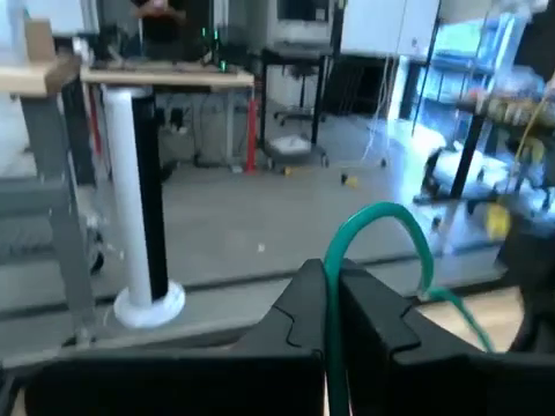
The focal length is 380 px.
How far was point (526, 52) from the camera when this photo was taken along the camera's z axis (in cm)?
330.8

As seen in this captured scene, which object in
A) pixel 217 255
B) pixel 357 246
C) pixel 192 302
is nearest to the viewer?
pixel 192 302

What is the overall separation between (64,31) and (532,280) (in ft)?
12.229

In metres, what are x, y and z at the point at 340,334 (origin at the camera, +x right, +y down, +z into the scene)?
(0.015, 0.030, 0.088)

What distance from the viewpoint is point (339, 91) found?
4.648 metres

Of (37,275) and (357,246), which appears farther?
(357,246)

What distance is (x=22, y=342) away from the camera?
142.1cm

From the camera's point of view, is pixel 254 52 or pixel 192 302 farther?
pixel 254 52

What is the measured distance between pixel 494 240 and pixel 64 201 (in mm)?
2545

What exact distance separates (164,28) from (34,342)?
279.0 cm

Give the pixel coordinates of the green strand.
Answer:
(377, 209)

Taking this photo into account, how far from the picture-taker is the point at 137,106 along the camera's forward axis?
1241 millimetres

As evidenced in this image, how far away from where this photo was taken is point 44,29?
109.3cm

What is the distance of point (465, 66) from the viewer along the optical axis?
12.983 feet

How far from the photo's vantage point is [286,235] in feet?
7.759

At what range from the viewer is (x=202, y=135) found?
361.2 cm

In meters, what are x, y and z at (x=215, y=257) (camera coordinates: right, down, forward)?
(-0.342, 0.272, 2.082)

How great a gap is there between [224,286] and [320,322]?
6.039 feet
